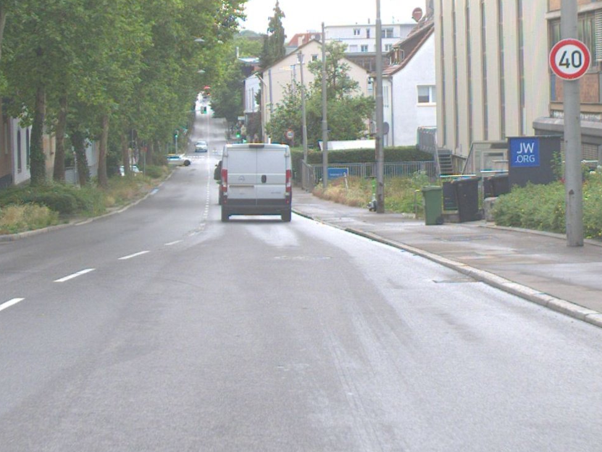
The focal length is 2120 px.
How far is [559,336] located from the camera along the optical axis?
672 inches

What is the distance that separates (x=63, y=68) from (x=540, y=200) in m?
22.0

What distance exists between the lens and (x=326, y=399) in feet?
41.0

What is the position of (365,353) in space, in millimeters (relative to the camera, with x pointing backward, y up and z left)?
(-15488, -927, -471)

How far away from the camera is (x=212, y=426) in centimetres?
1129

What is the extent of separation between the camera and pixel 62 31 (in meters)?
59.5

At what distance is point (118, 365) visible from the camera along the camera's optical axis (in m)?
14.6

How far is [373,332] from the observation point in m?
17.5

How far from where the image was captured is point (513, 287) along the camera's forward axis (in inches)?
919

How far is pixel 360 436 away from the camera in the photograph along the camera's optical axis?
36.4 feet

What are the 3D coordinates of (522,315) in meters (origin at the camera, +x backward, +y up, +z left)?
(-19.44, -0.81, -2.02)

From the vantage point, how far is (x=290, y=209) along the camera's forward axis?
60.8m

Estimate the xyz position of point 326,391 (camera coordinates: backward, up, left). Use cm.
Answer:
(-1305, -101, -15)
